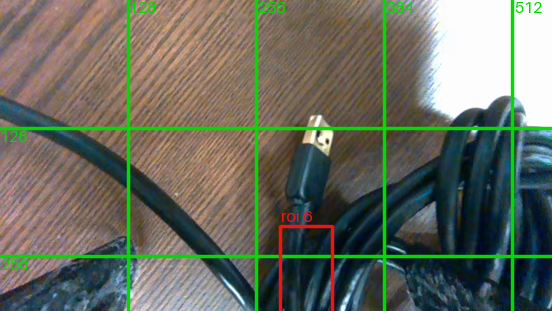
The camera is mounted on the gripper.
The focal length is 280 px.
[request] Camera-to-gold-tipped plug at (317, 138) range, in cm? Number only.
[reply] 10.2
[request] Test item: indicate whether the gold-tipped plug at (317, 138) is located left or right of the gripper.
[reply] right
